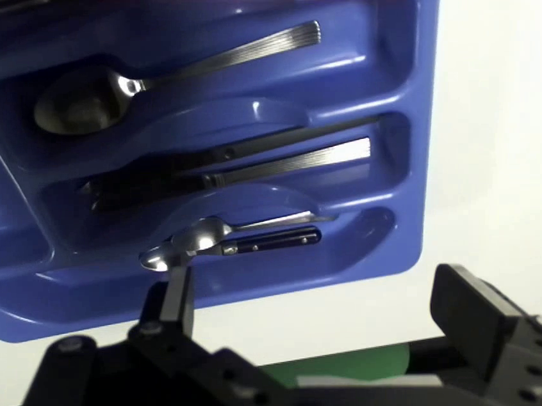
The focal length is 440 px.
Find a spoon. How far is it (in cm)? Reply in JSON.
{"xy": [82, 104], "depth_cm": 27.2}
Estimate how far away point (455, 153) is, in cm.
32.4
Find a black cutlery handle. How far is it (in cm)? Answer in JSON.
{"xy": [299, 237], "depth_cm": 35.4}
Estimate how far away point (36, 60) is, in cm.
24.2
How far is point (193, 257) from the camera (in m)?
0.360
